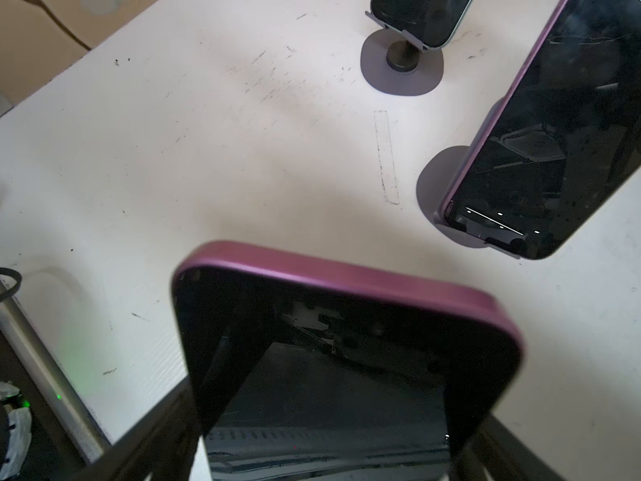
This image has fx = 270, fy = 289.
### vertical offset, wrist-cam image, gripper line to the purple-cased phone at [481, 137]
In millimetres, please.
up: 64

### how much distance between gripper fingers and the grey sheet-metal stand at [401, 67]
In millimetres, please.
276

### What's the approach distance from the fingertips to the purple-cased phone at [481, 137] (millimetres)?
96

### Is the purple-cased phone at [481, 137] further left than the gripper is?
no

